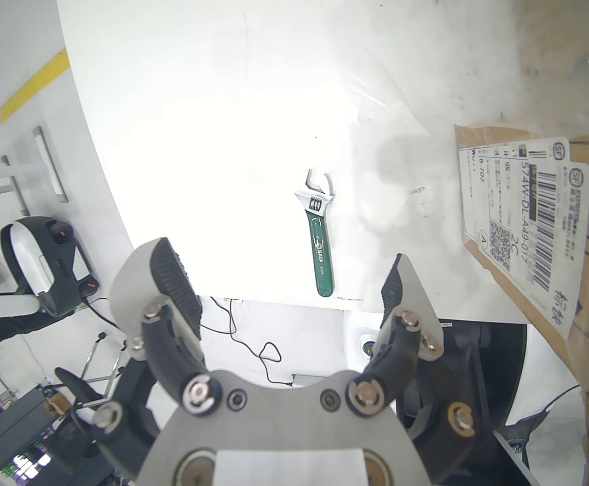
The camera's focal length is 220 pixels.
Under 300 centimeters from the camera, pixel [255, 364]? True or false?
true
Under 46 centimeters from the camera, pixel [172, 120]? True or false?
true
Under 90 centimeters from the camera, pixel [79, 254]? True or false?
false
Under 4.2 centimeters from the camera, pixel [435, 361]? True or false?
false
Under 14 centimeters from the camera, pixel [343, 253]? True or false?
false
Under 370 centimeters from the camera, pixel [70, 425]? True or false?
true
